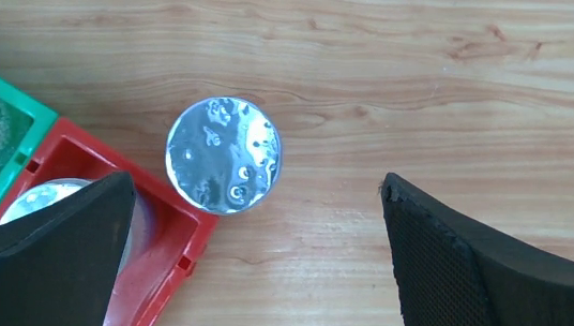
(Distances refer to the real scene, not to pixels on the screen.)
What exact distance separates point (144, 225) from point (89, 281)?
6.80 inches

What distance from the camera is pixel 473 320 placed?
0.083 m

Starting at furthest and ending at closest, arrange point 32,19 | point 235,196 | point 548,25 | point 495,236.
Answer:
point 548,25, point 32,19, point 235,196, point 495,236

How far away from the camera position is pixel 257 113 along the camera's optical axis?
224 millimetres

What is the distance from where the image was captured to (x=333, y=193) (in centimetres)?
37.9

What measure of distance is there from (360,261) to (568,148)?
0.205m

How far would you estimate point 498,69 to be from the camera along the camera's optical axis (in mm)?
397

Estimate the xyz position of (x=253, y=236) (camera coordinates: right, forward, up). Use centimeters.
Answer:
(-2.7, 37.1, -5.7)

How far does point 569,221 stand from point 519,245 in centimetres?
36.7

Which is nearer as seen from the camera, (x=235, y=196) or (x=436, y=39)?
(x=235, y=196)

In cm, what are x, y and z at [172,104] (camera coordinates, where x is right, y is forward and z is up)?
(-9.2, 36.7, 4.7)

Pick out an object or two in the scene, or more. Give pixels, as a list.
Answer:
- binned shaker [51, 194]

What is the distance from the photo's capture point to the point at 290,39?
37.8 cm

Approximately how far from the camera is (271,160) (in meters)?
0.224

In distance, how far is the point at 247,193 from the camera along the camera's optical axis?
22.2 centimetres

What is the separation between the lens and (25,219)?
0.336 ft

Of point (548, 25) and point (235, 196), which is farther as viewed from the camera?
point (548, 25)

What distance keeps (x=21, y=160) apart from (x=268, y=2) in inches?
8.74
